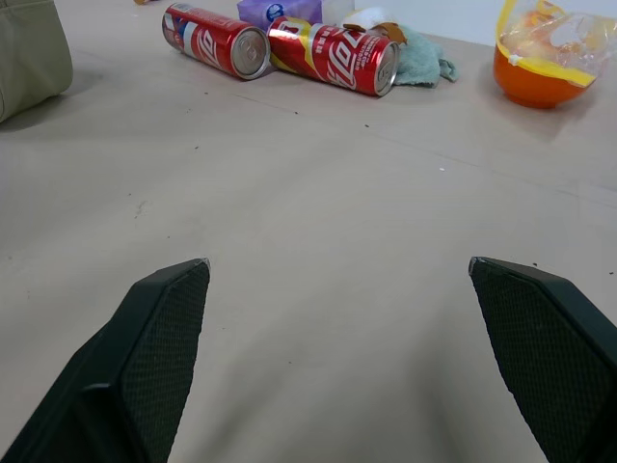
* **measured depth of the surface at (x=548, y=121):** 35.7 cm
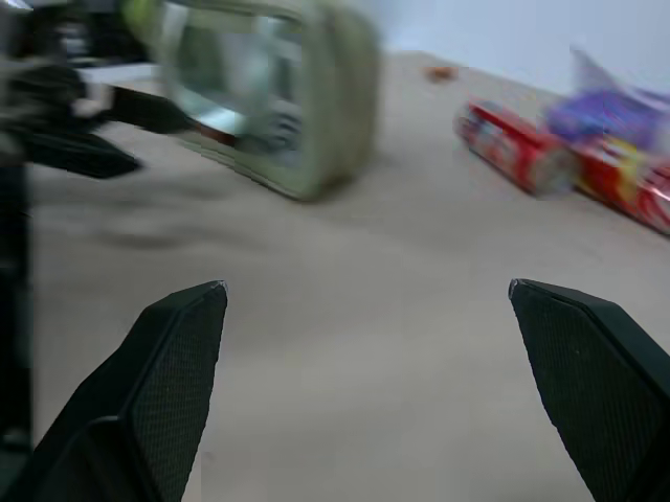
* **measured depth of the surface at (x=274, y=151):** 37.0 cm
